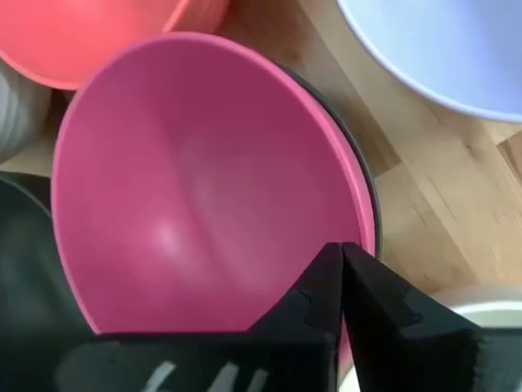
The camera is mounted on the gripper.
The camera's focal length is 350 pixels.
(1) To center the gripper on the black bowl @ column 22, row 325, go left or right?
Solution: left
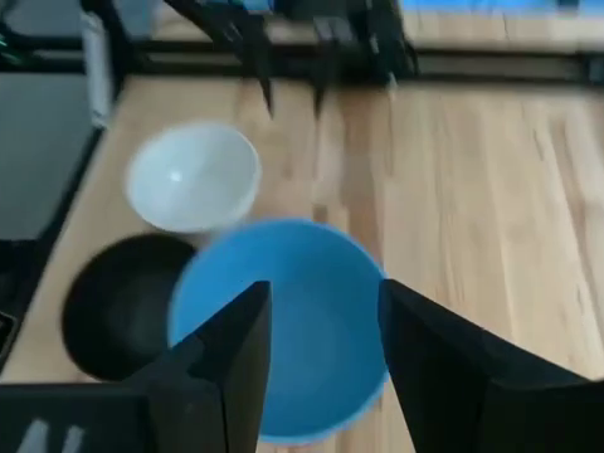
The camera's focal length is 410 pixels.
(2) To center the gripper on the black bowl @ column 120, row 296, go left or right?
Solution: left
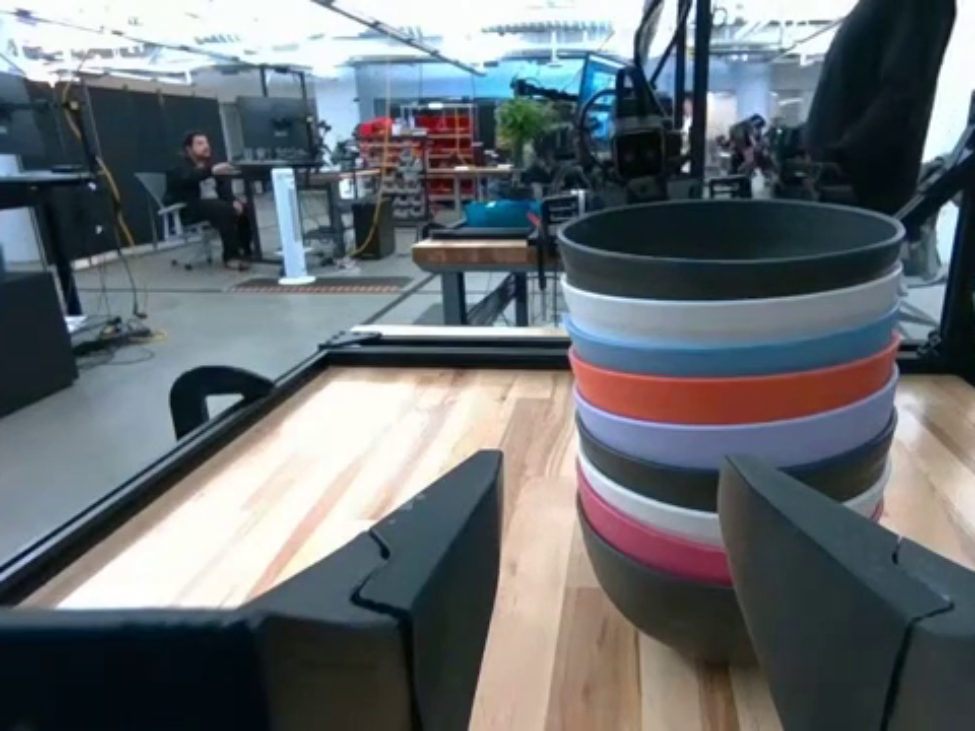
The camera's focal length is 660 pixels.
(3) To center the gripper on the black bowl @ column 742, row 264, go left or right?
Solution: right
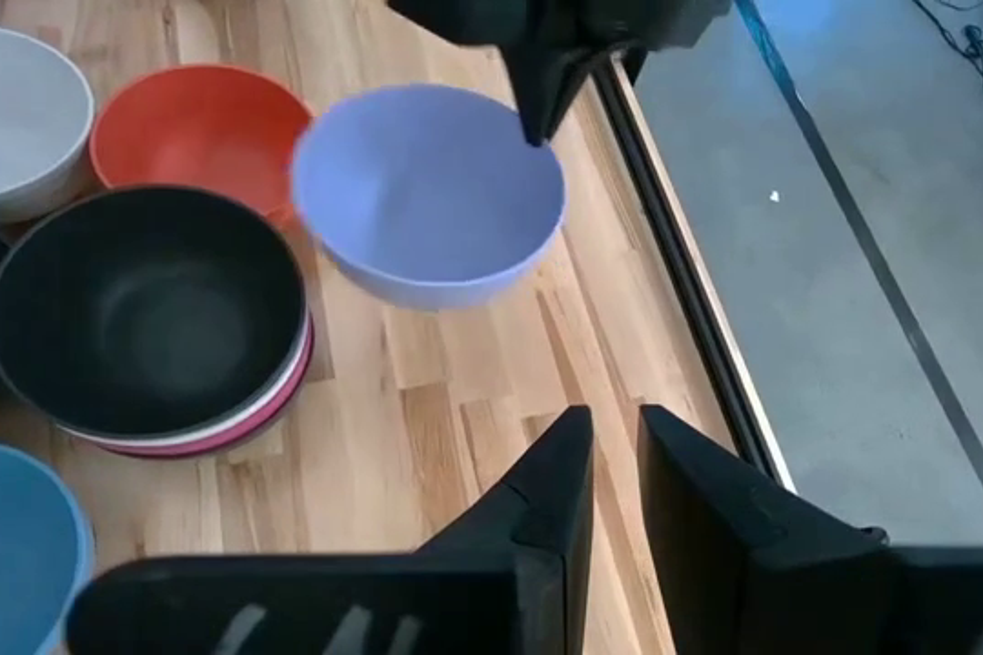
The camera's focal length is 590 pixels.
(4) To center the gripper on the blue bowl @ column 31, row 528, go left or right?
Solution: left
